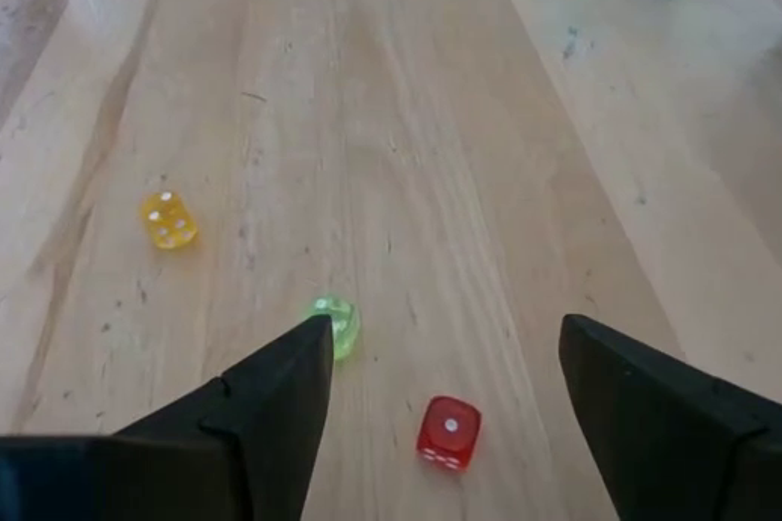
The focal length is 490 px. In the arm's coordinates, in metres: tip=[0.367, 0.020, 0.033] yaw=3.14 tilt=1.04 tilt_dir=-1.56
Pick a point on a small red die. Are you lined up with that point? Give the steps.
Small red die: at (450, 432)
Spot straight below the gripper: (439, 392)
Gap right in the picture ≈ 0.001 m
Gap up in the picture ≈ -0.014 m
Picture right, in the arm's axes = (cos(yaw), sin(yaw)) = (cos(3.14), sin(3.14)) = (-1.000, 0.002)
Picture up, in the arm's axes = (-sin(yaw), cos(yaw)) = (-0.002, -1.000)
Move = gap right * picture right + gap up * picture up = 0.001 * (-1.000, 0.002) + (-0.014) * (-0.002, -1.000) = (-0.001, 0.014) m
New position = tip + move = (0.367, 0.020) + (-0.001, 0.014) = (0.366, 0.034) m
Distance to move = sqrt((-0.001)^2 + 0.014^2) = 0.014 m
Lined up (within 0.02 m)? 0.014 < 0.02, so yes
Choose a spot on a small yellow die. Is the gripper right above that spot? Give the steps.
Small yellow die: at (168, 218)
Spot straight below the gripper: (439, 392)
Gap right in the picture ≈ -0.084 m
Gap up in the picture ≈ 0.051 m
Picture right, in the arm's axes = (cos(yaw), sin(yaw)) = (cos(3.14), sin(3.14)) = (-1.000, 0.002)
Picture up, in the arm's axes = (-sin(yaw), cos(yaw)) = (-0.002, -1.000)
Move = gap right * picture right + gap up * picture up = -0.084 * (-1.000, 0.002) + 0.051 * (-0.002, -1.000) = (0.084, -0.051) m
New position = tip + move = (0.367, 0.020) + (0.084, -0.051) = (0.451, -0.031) m
Distance to move = sqrt(0.084^2 + (-0.051)^2) = 0.098 m
Lined up (within 0.02 m)? 0.098 >= 0.02, so no
